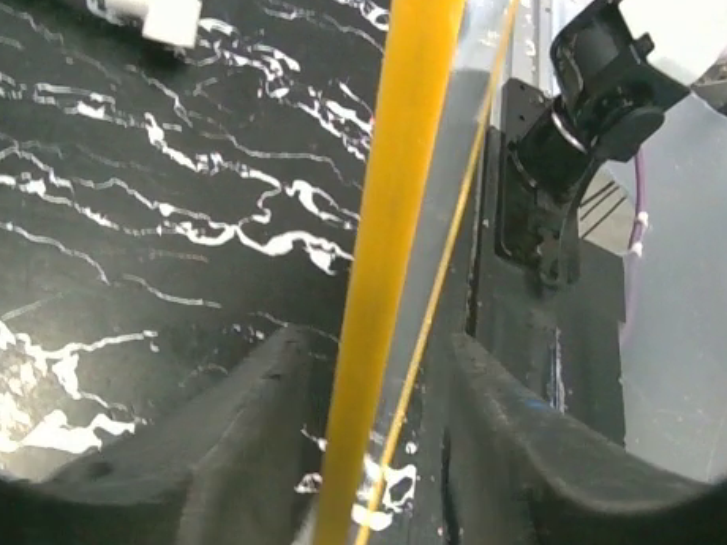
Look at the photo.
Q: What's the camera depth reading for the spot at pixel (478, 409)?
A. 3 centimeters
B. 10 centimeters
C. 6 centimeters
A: B.
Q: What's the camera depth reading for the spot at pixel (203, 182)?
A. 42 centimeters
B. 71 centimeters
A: A.
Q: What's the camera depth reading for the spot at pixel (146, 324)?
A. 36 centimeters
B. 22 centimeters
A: A.
